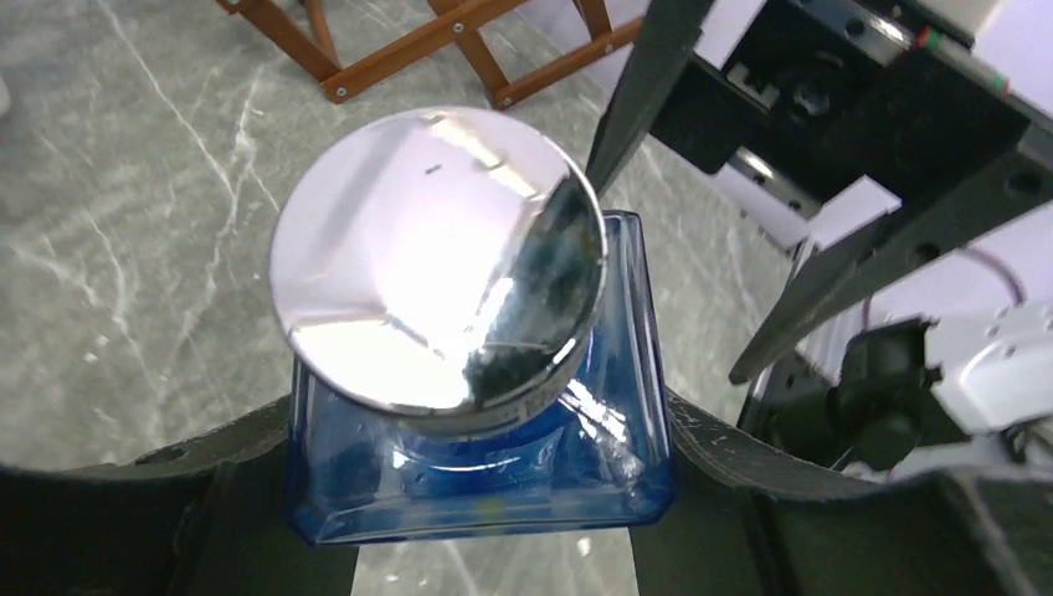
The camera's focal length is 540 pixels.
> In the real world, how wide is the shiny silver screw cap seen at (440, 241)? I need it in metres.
0.038m
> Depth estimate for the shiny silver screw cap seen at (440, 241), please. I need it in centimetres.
6.1cm
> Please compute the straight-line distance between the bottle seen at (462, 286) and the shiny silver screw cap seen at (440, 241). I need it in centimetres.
0.6cm
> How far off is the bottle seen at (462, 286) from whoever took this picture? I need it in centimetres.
5.9cm
